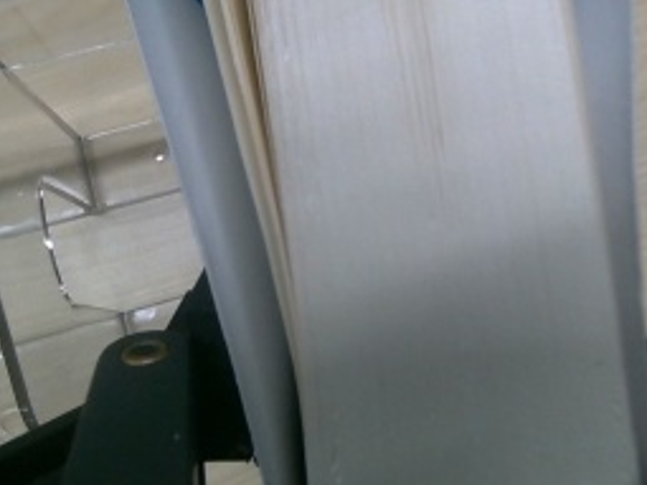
### Estimate depth: the point at (493, 252). Use meters. A rough figure will do. Return JSON.
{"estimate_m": 0.07}

### Tell me the distance from the camera to the book at (442, 224). Use meters. A rough figure will do. Return JSON.
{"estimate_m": 0.07}

### I want to know how far the point at (567, 184) is from the camera. Use meters. A rough figure will do. Return JSON.
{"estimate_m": 0.07}

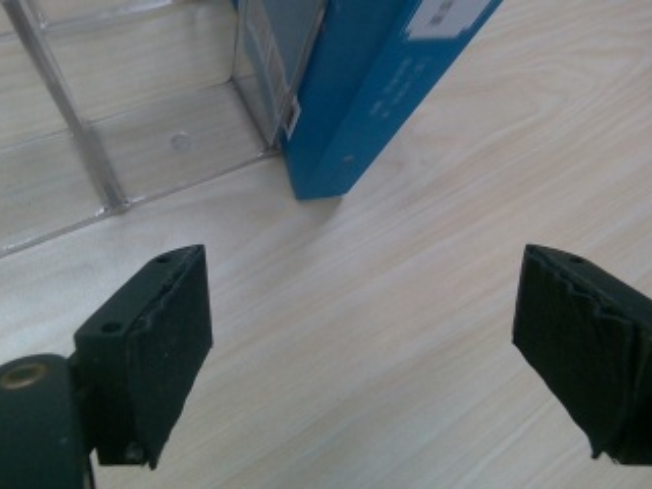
### Estimate depth: the point at (56, 164). Use meters. A rough figure will do. Return JSON.
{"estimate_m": 0.19}

### Tell me the distance from the camera to the point at (547, 225). Use meters. A rough figure will do. Return JSON.
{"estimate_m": 0.26}

### I want to know how far the blue book at (388, 92) is from the camera. Use meters. A rough figure will do. Return JSON.
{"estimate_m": 0.14}

